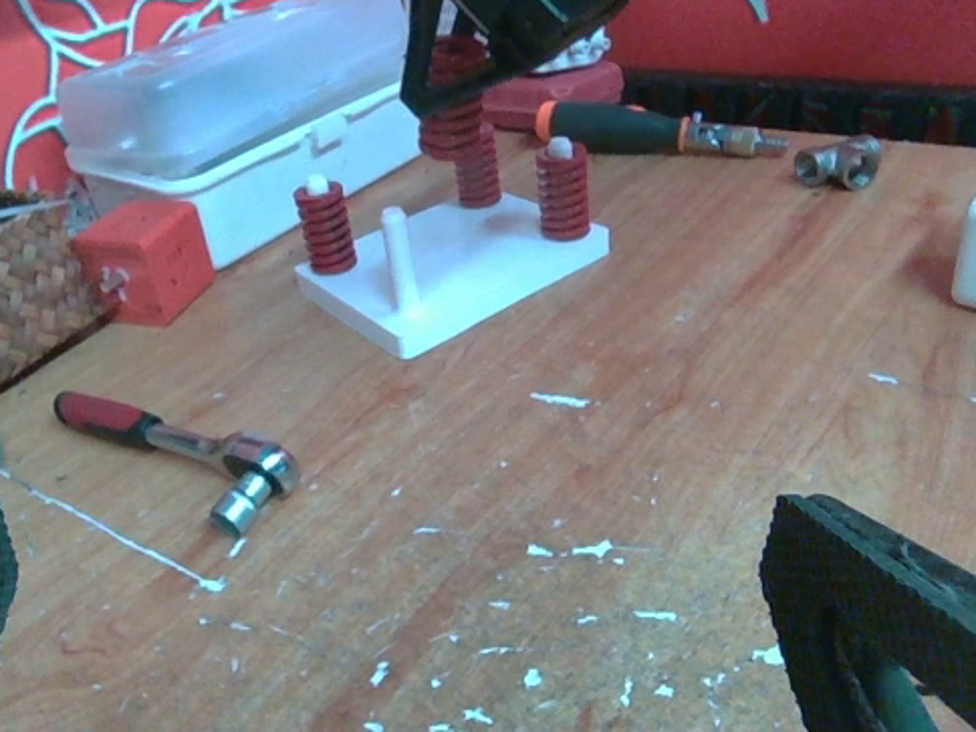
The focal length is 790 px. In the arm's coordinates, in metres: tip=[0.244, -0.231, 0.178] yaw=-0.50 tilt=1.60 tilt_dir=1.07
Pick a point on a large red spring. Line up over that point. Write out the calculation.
Large red spring: pixel (323, 212)
Going straight down, the gripper lands: below the image
Offset right in the image ≈ -0.052 m
Offset up in the image ≈ 0.359 m
Image right, in the arm's axes = (cos(yaw), sin(yaw)) = (cos(-0.50), sin(-0.50)) = (0.878, -0.479)
Image up, in the arm's axes = (-sin(yaw), cos(yaw)) = (0.479, 0.878)
Move = offset right * image right + offset up * image up = -0.052 * (0.878, -0.479) + 0.359 * (0.479, 0.878) = (0.126, 0.340) m
Goal = tip + move = (0.244, -0.231) + (0.126, 0.340) = (0.370, 0.109) m
Length of the move = sqrt(0.126^2 + 0.340^2) = 0.363 m
Already lined up (within 0.02 m)? 0.363 >= 0.02, so no
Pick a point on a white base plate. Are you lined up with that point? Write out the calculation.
White base plate: pixel (480, 259)
Going straight down, the gripper lands: below the image
Offset right in the image ≈ 0.034 m
Offset up in the image ≈ 0.358 m
Image right, in the arm's axes = (cos(yaw), sin(yaw)) = (cos(-0.50), sin(-0.50)) = (0.878, -0.479)
Image up, in the arm's axes = (-sin(yaw), cos(yaw)) = (0.479, 0.878)
Move = offset right * image right + offset up * image up = 0.034 * (0.878, -0.479) + 0.358 * (0.479, 0.878) = (0.201, 0.298) m
Goal = tip + move = (0.244, -0.231) + (0.201, 0.298) = (0.445, 0.067) m
Length of the move = sqrt(0.201^2 + 0.298^2) = 0.359 m
Lined up (within 0.02 m)? 0.359 >= 0.02, so no
